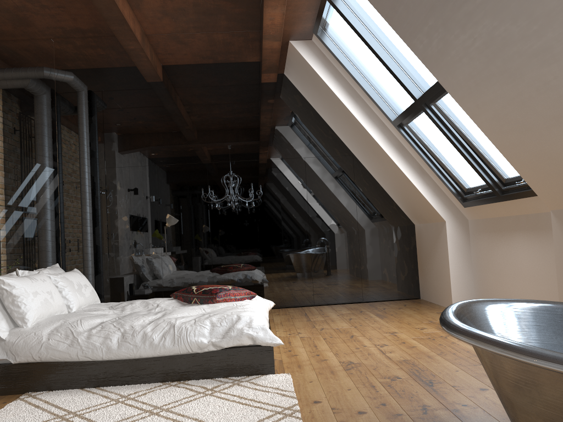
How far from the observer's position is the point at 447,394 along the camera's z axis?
8.78ft

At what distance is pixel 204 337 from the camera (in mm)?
3269

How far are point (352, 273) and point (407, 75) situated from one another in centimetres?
295

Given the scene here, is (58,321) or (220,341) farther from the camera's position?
(58,321)

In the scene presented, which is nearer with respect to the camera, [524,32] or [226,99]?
[524,32]

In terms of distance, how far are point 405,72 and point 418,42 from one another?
1068mm

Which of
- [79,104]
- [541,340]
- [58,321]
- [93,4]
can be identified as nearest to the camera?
[541,340]

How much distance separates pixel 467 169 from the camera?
4.90m

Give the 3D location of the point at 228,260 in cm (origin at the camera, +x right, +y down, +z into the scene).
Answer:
(-70, 66, 649)

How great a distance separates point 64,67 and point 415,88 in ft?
15.2

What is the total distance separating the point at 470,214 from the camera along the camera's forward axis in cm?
541

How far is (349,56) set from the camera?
5.25 m

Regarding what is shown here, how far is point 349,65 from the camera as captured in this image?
5339 mm

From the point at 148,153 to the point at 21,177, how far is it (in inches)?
79.6

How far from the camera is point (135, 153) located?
21.4 feet

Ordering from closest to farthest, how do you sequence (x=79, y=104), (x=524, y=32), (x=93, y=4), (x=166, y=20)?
1. (x=524, y=32)
2. (x=93, y=4)
3. (x=166, y=20)
4. (x=79, y=104)

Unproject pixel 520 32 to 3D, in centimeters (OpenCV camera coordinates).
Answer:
(127, -95, 258)

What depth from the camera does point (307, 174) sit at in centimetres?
662

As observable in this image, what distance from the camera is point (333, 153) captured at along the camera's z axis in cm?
666

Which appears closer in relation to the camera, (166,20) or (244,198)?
(166,20)

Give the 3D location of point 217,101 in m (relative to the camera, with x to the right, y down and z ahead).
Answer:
(-0.86, -1.49, 6.62)

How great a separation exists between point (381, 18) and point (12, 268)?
3953mm

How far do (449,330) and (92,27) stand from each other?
516 centimetres
